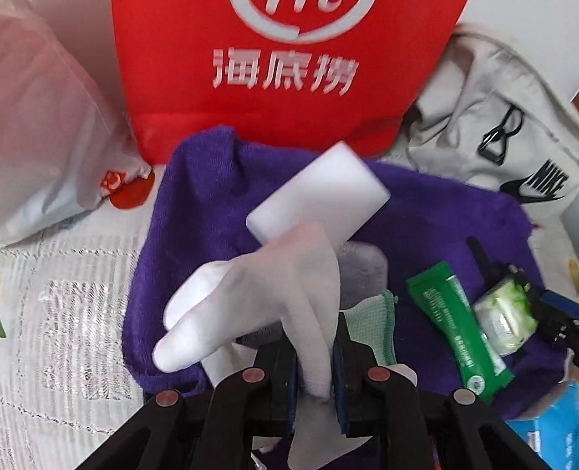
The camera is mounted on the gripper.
farther from camera: the white glove at pixel x=271, y=298 or the crinkly pale green wipes packet at pixel x=506, y=320? I think the crinkly pale green wipes packet.
Tell me how far into the scene the glossy green flat sachet at pixel x=458, y=325 sits, measured from the camera. It's 0.175 meters away.
The pale green knit cloth at pixel x=374, y=320 — depth? Looks like 0.132 meters.
Tell me by how much the fuzzy purple towel at pixel x=444, y=225 is farther from the camera than the smooth white rectangular foam block at pixel x=322, y=198. Just about 0.075 meters.
Now determine: the spot at x=422, y=396 or the spot at x=220, y=88, which is farther from the camera? The more distant is the spot at x=220, y=88.
Order the spot at x=305, y=291 and the spot at x=525, y=355 by distance to the camera: which is closest? Going with the spot at x=305, y=291.
